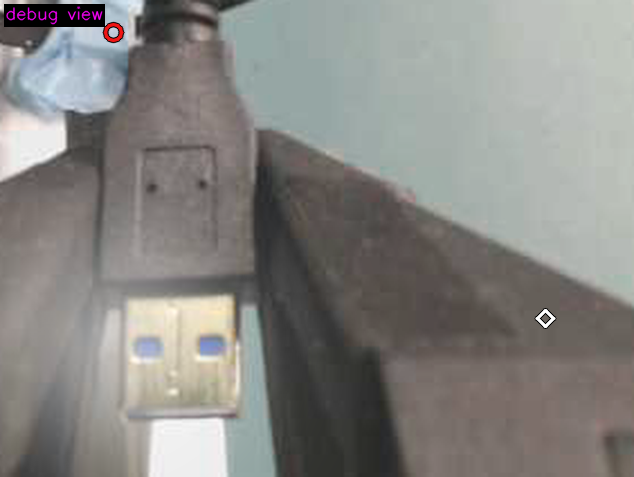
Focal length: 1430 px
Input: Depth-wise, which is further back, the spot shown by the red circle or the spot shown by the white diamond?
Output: The spot shown by the red circle
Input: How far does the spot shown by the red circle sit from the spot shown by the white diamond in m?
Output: Approximately 0.096 meters
